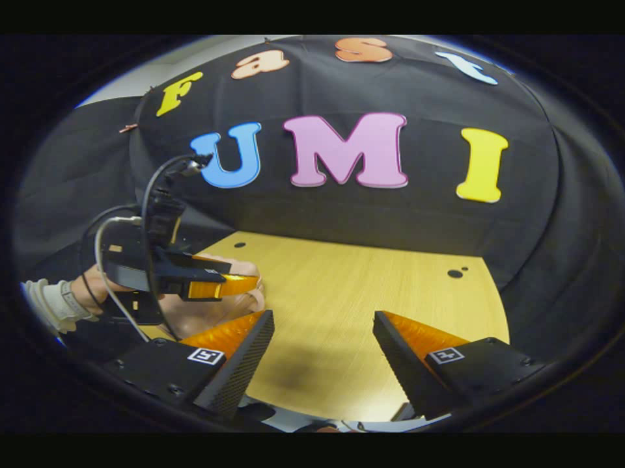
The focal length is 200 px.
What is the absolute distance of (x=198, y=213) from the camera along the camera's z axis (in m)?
0.804

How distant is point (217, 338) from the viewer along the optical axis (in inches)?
3.60

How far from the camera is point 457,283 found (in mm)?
510

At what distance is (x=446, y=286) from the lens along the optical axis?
514 mm

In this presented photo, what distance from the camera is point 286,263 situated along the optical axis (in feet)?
2.336

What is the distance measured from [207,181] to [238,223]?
0.281 meters

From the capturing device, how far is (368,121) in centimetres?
48.2

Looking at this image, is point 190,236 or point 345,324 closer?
point 345,324

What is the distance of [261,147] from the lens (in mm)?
638

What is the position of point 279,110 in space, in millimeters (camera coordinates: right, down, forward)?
(-116, -491, 535)

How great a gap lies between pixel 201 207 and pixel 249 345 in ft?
2.880

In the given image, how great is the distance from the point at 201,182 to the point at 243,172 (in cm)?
20.9

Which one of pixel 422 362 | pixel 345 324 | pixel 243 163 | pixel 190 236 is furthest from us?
pixel 190 236

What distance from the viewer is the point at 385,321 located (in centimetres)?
12.4

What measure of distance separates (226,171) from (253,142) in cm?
19.3

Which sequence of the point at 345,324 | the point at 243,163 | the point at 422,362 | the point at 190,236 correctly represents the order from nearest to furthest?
the point at 422,362
the point at 345,324
the point at 243,163
the point at 190,236

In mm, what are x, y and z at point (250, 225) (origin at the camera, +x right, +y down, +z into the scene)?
(-289, -47, 890)

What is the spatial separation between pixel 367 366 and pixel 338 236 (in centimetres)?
55.9

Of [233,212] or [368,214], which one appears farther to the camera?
[233,212]

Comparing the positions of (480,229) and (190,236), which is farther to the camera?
(190,236)

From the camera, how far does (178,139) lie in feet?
1.891

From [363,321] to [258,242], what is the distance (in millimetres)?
603

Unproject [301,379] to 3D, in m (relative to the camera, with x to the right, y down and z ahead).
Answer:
(-0.025, 0.337, 0.292)
